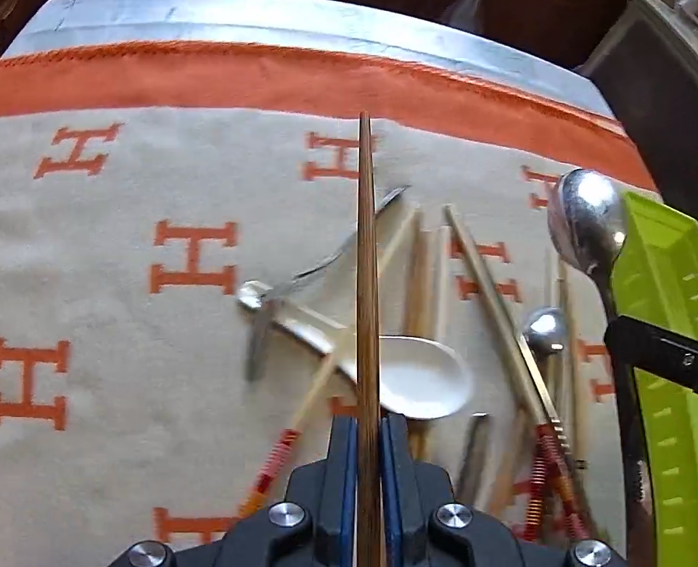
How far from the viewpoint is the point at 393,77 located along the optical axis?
0.344 metres

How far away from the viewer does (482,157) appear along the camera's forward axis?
0.327 m

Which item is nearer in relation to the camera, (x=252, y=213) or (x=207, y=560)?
(x=207, y=560)

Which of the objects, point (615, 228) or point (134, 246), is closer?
point (615, 228)

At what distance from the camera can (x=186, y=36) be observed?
321mm

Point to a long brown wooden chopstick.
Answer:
(366, 259)

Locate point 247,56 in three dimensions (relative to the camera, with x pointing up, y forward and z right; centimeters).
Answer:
(18.1, 31.6, -8.0)

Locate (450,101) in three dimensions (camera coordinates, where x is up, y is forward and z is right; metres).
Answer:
(0.157, 0.353, 0.086)

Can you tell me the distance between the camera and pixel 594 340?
0.273 m

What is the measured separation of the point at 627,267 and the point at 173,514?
31.4 cm

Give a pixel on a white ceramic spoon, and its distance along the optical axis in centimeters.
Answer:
(422, 384), 20.8 centimeters

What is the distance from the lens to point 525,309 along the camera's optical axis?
0.268m

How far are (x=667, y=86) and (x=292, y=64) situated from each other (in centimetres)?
77.3

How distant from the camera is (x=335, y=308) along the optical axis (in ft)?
0.766

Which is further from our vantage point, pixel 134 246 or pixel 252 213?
pixel 252 213

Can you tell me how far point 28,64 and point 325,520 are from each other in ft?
1.297

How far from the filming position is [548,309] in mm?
268

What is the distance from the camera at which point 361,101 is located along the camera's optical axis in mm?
319

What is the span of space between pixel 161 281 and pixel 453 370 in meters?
0.154
